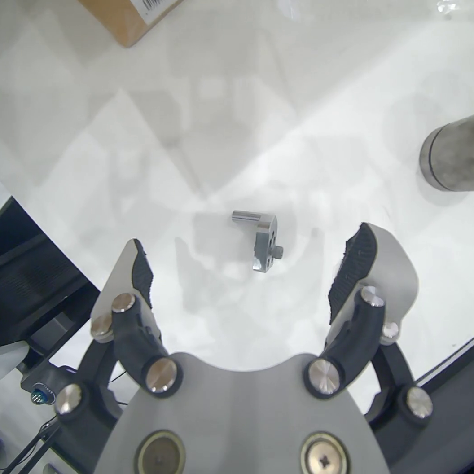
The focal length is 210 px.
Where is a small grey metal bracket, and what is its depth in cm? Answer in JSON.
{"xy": [264, 241], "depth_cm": 15.2}
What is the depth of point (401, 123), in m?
0.153
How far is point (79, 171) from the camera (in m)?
0.179
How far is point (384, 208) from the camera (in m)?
0.165
